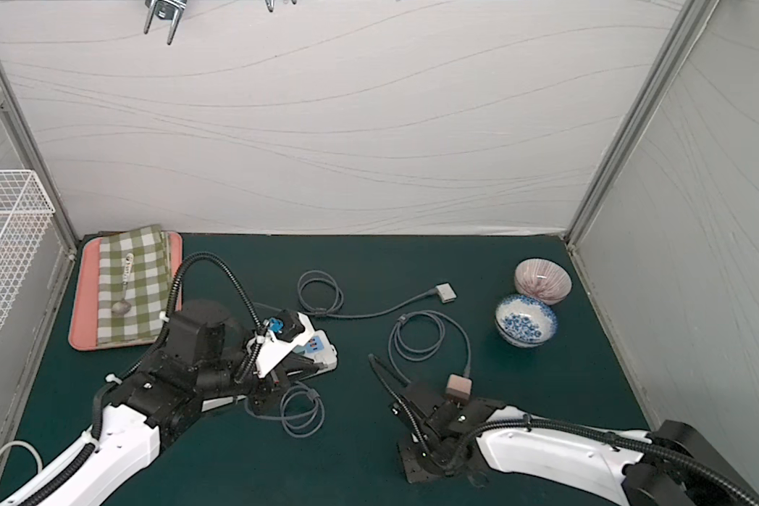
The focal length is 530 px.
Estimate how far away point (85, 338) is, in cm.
105.1
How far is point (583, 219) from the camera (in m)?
1.206
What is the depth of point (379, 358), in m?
1.030
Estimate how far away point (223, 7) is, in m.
0.857
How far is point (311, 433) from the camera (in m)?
0.894
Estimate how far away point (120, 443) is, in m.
0.522
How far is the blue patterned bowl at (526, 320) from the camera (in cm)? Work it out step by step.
Real size ~ 11.5 cm
Endpoints: (504, 299), (547, 342)
Apparent size = sqrt((547 - 504)**2 + (342 - 299)**2) = 61 px
Distance = focal length * real size / apparent size = 530 * 11.5 / 61 = 99.9 cm
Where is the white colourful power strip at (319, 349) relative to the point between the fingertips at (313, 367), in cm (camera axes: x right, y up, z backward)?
1.7, -0.5, -25.9
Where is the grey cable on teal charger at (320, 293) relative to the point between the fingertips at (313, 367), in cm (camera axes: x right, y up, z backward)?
2.2, 10.1, -36.1
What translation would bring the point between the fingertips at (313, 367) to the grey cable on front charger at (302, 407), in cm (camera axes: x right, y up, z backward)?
-1.6, -10.2, -19.9
